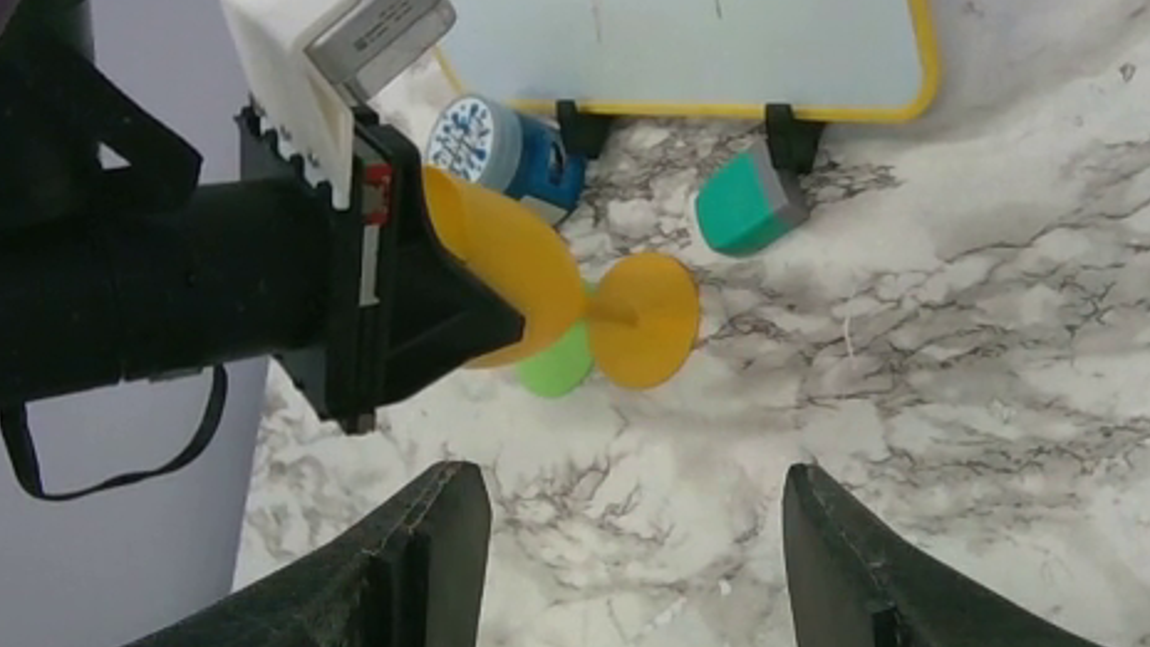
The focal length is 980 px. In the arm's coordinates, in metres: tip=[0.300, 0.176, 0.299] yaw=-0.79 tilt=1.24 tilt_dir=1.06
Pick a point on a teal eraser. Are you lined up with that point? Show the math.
Teal eraser: at (749, 202)
Going straight down, the gripper lands at: (1139, 566)
Gap right in the image ~ -0.147 m
Gap up in the image ~ 0.182 m
Image right, in the arm's axes = (cos(yaw), sin(yaw)) = (cos(-0.79), sin(-0.79)) = (0.704, -0.710)
Image up, in the arm's axes = (-sin(yaw), cos(yaw)) = (0.710, 0.704)
Move = gap right * image right + gap up * image up = -0.147 * (0.704, -0.710) + 0.182 * (0.710, 0.704) = (0.026, 0.232) m
Goal = tip + move = (0.300, 0.176) + (0.026, 0.232) = (0.326, 0.408) m
Distance to move = sqrt(0.026**2 + 0.232**2) = 0.233 m
Lined up (within 0.02 m)? 0.233 >= 0.02, so no
